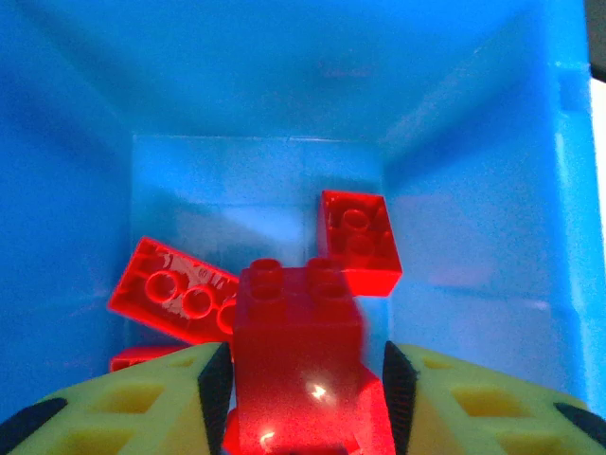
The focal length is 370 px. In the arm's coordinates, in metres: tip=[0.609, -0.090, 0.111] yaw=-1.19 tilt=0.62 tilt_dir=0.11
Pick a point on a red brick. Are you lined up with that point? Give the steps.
Red brick: pixel (299, 351)
Going straight down, the gripper lands at: (307, 362)
Error right in the picture ≈ -0.003 m
Error up in the picture ≈ 0.004 m
Picture right, in the arm's axes = (cos(yaw), sin(yaw)) = (cos(-1.19), sin(-1.19)) = (0.372, -0.928)
Picture up, in the arm's axes = (-sin(yaw), cos(yaw)) = (0.928, 0.372)
Move = error right × picture right + error up × picture up = -0.003 × (0.372, -0.928) + 0.004 × (0.928, 0.372) = (0.003, 0.004) m
New position = tip + move = (0.609, -0.090) + (0.003, 0.004) = (0.612, -0.086) m
Distance to move = √(0.003² + 0.004²) = 0.005 m
Lined up (within 0.02 m)? 0.005 < 0.02, so yes
